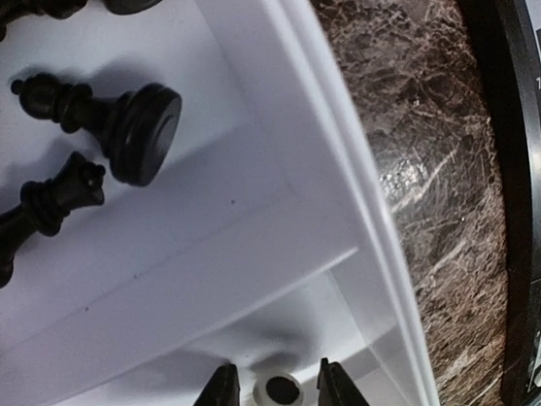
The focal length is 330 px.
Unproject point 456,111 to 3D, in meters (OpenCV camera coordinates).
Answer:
(0.056, -0.028, 0.088)

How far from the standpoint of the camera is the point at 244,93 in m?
0.067

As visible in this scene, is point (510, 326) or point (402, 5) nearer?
point (402, 5)

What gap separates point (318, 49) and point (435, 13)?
2.78 inches

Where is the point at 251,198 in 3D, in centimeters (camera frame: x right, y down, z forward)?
(-0.4, -0.1, 7.6)

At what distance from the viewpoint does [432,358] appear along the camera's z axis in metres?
0.125

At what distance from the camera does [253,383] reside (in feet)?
0.320

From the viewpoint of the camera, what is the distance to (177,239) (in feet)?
0.245

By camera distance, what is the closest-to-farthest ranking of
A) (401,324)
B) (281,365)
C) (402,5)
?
(401,324)
(402,5)
(281,365)

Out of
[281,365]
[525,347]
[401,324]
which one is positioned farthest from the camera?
[525,347]

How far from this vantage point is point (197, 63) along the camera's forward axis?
0.208ft

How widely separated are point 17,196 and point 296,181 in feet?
0.208

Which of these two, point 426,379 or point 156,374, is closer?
point 426,379

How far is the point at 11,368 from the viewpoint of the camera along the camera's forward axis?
0.214 feet

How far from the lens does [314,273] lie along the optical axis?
0.051m

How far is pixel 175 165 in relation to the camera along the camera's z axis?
0.069 m

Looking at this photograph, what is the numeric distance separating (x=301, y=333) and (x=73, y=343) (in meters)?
0.063

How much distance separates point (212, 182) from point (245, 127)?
0.014 m

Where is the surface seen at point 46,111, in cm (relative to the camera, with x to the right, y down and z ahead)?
(-4.4, -1.8, 5.4)

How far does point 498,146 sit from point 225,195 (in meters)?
0.092

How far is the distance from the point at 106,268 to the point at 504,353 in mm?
205

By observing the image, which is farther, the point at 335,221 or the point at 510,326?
the point at 510,326

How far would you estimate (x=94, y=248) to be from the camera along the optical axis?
70 mm
